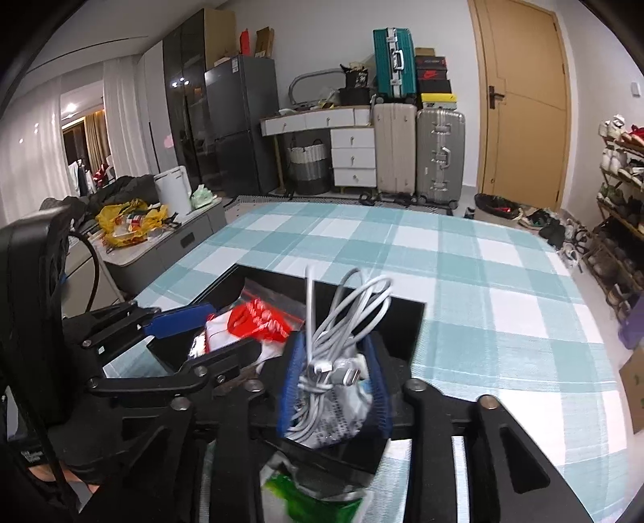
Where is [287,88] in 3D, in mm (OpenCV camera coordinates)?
(-457, -1875, 1866)

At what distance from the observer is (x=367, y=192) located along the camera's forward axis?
1.90m

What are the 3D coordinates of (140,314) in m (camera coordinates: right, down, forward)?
(-0.137, 0.025, 0.135)

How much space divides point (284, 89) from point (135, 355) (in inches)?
101.87

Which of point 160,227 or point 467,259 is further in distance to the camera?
point 160,227

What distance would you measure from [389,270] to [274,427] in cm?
29.0

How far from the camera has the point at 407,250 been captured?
370 millimetres

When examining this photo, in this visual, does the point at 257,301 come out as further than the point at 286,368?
Yes

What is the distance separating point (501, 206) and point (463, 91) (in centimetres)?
128.1

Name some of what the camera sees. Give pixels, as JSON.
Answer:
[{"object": "white cable", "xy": [342, 318]}]

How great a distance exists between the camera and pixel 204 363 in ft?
0.36

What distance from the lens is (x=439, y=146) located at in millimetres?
1413

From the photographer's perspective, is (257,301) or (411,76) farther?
(411,76)

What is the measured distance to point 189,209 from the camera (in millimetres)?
955

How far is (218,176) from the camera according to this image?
93.30 inches

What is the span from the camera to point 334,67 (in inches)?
63.09

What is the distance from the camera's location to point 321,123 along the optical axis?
5.371 ft

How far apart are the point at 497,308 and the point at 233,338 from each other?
0.28 metres
